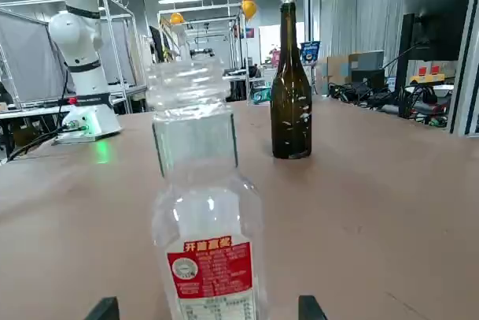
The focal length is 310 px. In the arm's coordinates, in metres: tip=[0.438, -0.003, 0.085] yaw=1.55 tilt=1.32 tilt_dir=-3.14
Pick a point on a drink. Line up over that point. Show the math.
Drink: pixel (207, 260)
Going straight down, the gripper lands at: (211, 297)
Offset right in the image ≈ 0.000 m
Offset up in the image ≈ 0.001 m
Image right, in the arm's axes = (cos(yaw), sin(yaw)) = (cos(1.55), sin(1.55)) = (0.021, 1.000)
Image up, in the arm's axes = (-sin(yaw), cos(yaw)) = (-1.000, 0.021)
Move = offset right × image right + offset up × image up = 0.000 × (0.021, 1.000) + 0.001 × (-1.000, 0.021) = (-0.001, 0.000) m
Target = tip + move = (0.438, -0.003) + (-0.001, 0.000) = (0.437, -0.003) m
Distance to move = √((-0.001)² + 0.000²) = 0.001 m
Lined up to begin with (within 0.02 m)? 0.001 < 0.02, so yes
